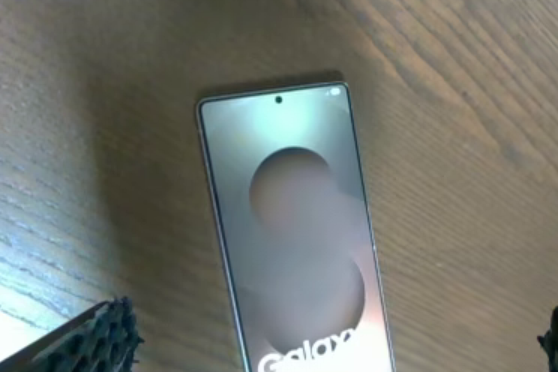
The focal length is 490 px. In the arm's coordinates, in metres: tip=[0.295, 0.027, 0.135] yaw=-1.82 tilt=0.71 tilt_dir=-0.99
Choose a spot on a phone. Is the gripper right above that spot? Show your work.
Phone: at (279, 143)
Where the gripper would land: (187, 248)
Offset right in the image ~ 0.038 m
Offset up in the image ~ 0.049 m
Image right, in the arm's axes = (cos(yaw), sin(yaw)) = (cos(-1.82), sin(-1.82)) = (-0.247, -0.969)
Image up, in the arm's axes = (-sin(yaw), cos(yaw)) = (0.969, -0.247)
Move = offset right * image right + offset up * image up = 0.038 * (-0.247, -0.969) + 0.049 * (0.969, -0.247) = (0.038, -0.049) m
New position = tip + move = (0.295, 0.027) + (0.038, -0.049) = (0.333, -0.022) m
Distance to move = sqrt(0.038**2 + (-0.049)**2) = 0.062 m
Lined up (within 0.02 m)? 0.062 >= 0.02, so no
